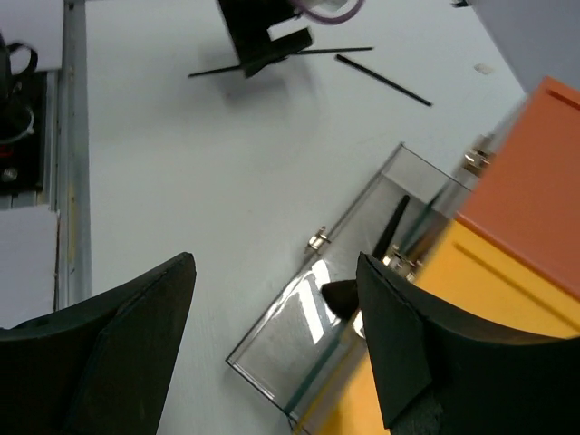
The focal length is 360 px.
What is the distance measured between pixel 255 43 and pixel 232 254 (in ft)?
0.889

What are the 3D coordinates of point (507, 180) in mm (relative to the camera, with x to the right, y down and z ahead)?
(149, -29, 241)

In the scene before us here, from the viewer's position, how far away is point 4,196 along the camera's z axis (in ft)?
1.501

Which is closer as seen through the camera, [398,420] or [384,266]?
[398,420]

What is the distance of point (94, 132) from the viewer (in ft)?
1.658

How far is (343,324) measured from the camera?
424mm

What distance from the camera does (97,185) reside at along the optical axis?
1.553ft

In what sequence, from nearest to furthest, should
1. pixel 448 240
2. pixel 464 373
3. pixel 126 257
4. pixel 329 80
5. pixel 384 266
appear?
pixel 464 373 < pixel 384 266 < pixel 448 240 < pixel 126 257 < pixel 329 80

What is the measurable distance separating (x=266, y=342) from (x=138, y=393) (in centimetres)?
33.0

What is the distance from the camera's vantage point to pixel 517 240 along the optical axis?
22.3cm

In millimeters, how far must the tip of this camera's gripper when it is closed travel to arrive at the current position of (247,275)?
298

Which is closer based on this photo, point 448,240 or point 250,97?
point 448,240

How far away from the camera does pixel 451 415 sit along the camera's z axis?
0.226 ft

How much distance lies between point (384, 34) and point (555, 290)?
55.5cm

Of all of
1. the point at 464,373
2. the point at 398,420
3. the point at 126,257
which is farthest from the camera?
the point at 126,257

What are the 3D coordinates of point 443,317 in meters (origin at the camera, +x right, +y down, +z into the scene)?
(0.036, 0.022, 0.082)

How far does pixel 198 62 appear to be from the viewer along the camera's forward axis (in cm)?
56.9

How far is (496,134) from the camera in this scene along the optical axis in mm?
301

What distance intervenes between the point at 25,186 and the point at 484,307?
0.529m

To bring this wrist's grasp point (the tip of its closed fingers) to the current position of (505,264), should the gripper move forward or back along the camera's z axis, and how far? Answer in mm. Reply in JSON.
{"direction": "forward", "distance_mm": 67}

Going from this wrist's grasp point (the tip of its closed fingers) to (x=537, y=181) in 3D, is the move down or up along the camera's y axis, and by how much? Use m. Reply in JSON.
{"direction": "up", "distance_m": 0.045}

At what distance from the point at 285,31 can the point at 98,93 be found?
1.060 feet

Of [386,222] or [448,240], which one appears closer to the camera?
[448,240]

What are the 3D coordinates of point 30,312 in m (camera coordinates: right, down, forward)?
(-0.298, 0.103, 0.402)

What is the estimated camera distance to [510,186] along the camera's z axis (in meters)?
0.239

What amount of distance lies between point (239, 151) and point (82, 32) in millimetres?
359

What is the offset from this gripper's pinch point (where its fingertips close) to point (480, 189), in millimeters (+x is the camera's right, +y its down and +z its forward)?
(134, -39, 87)
